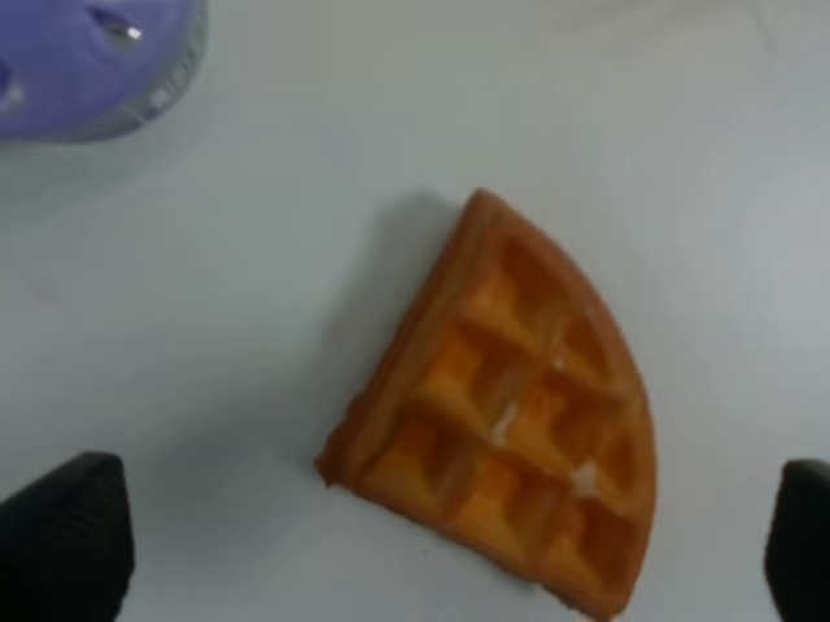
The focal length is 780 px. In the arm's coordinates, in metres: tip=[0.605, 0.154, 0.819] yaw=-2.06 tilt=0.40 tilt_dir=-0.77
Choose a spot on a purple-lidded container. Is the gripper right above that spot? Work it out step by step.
Purple-lidded container: at (92, 65)
Going straight down, the gripper lands at: (409, 445)
Error right in the picture ~ -0.060 m
Error up in the picture ~ 0.075 m
Picture right, in the arm's axes = (cos(yaw), sin(yaw)) = (cos(-2.06), sin(-2.06)) = (-0.470, -0.883)
Picture up, in the arm's axes = (-sin(yaw), cos(yaw)) = (0.883, -0.470)
Move = error right * picture right + error up * picture up = -0.060 * (-0.470, -0.883) + 0.075 * (0.883, -0.470) = (0.094, 0.018) m
Goal = tip + move = (0.605, 0.154) + (0.094, 0.018) = (0.699, 0.172) m
Length of the move = sqrt(0.094**2 + 0.018**2) = 0.096 m
Lined up (within 0.02 m)? 0.096 >= 0.02, so no
